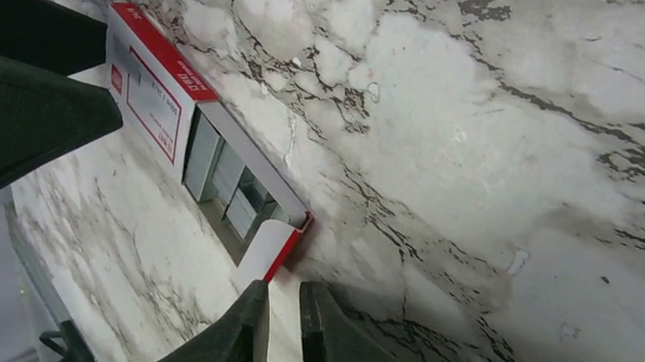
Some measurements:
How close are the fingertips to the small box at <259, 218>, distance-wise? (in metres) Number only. 0.026
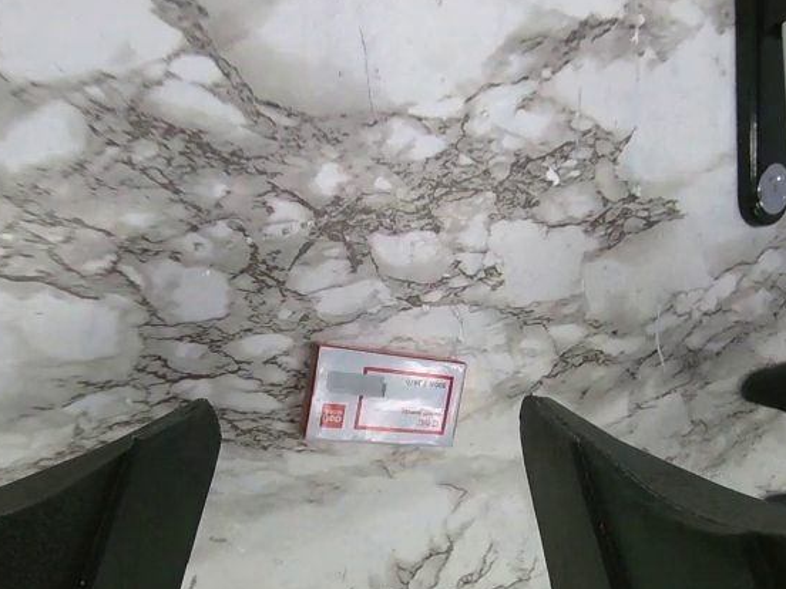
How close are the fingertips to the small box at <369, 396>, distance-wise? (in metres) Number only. 0.083
